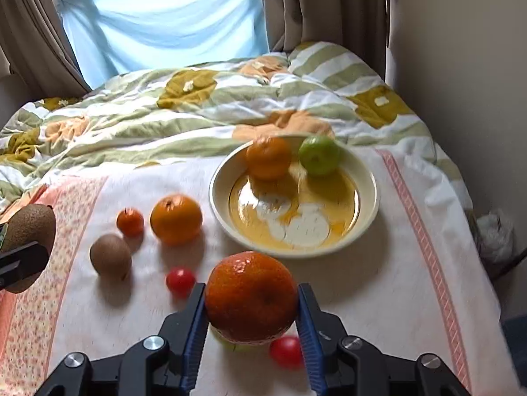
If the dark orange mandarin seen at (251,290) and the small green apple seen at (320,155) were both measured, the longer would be the small green apple.
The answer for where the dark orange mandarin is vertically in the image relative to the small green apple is down.
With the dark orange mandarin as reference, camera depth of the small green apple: farther.
